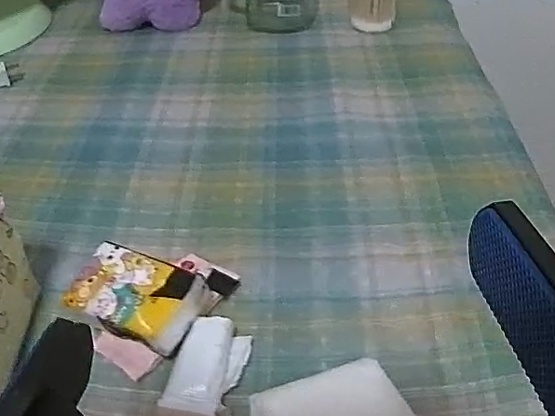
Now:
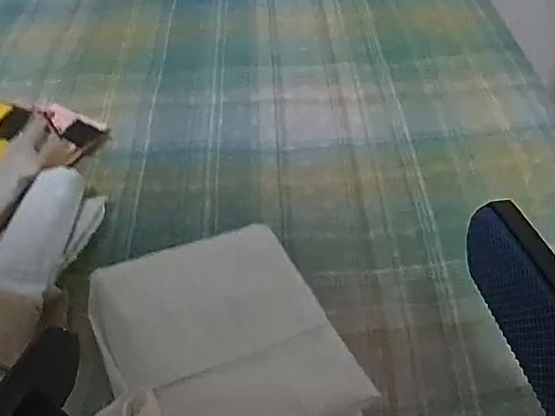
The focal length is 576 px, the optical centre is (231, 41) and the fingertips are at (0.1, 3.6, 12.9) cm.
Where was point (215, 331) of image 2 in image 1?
out of view
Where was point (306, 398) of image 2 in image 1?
out of view
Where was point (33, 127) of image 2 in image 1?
[195, 287]
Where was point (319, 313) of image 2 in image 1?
out of view
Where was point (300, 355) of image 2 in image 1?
out of view
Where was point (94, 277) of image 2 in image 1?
[254, 399]
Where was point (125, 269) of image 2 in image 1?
[278, 393]
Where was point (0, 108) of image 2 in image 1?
[164, 269]
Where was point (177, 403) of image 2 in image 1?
out of view
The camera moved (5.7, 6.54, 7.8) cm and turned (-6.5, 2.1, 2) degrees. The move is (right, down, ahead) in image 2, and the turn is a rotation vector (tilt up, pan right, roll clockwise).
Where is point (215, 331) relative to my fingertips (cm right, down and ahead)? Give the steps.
Match in image 1: out of view, so can't triangulate
Estimated depth ≈ 16.0 cm
Right of the camera ≈ -0.5 cm
Down from the camera ≈ 8.9 cm
From the fingertips = (right, down, depth) − fingertips = (-0.5, 8.9, 16.0) − (0.1, 3.6, 12.9) = (-0.6, 5.3, 3.1) cm
If I closed now, would that point be between the fingertips? no
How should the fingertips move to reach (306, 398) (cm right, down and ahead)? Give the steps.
Match in image 1: out of view, so can't triangulate
Estimated depth ≈ 13.6 cm
Right of the camera ≈ 2.1 cm
Down from the camera ≈ 9.9 cm
From the fingertips = (right, down, depth) − fingertips = (2.1, 9.9, 13.6) − (0.1, 3.6, 12.9) = (2.0, 6.3, 0.7) cm
If I closed now, would that point be between the fingertips? no
